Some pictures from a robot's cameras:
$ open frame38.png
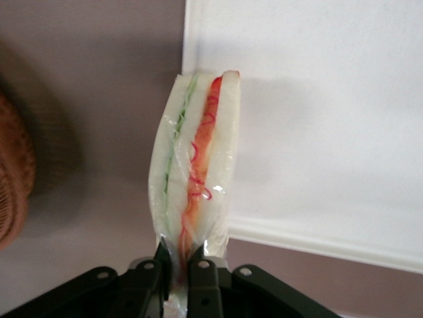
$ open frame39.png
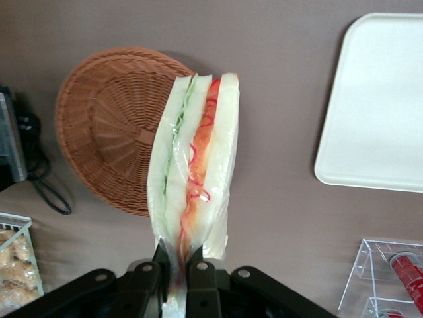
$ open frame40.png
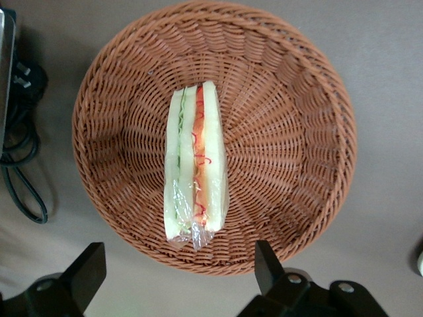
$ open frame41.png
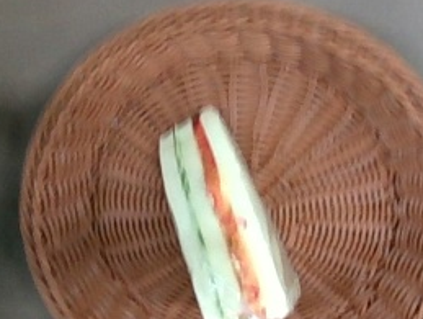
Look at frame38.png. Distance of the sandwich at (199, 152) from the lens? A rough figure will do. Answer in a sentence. Looking through the camera, the sandwich at (199, 152) is about 14 centimeters away.
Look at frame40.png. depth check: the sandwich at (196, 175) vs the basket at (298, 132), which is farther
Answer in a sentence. Measured from the camera, the farther of the sandwich at (196, 175) and the basket at (298, 132) is the basket.
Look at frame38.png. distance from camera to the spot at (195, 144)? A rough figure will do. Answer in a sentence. Measured from the camera, the spot at (195, 144) is 15 centimeters away.
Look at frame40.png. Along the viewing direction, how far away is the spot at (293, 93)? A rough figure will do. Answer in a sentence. The camera sees the spot at (293, 93) at a depth of 26 centimeters.
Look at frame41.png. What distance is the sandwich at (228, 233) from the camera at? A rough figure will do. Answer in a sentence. Along the camera's viewing axis, the sandwich at (228, 233) is 37 centimeters out.
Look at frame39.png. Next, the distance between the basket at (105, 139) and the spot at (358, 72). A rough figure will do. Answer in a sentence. As the crow flies, the basket at (105, 139) to the spot at (358, 72) is 43 centimeters.
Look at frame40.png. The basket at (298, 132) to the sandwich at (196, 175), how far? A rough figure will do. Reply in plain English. Straight-line distance, the basket at (298, 132) to the sandwich at (196, 175): 13 centimeters.
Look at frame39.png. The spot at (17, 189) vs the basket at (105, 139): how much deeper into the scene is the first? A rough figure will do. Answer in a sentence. The additional distance from the camera to the spot at (17, 189), beyond the basket at (105, 139), is 10 centimeters.
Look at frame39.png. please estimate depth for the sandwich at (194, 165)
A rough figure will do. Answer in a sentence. The z-distance from the camera to the sandwich at (194, 165) is 14 centimeters.
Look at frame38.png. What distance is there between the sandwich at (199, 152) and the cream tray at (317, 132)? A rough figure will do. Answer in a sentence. The 3D distance between the sandwich at (199, 152) and the cream tray at (317, 132) comes to 15 centimeters.
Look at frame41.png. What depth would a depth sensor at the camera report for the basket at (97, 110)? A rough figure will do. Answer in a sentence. The basket at (97, 110) has a depth from the camera of 42 centimeters.
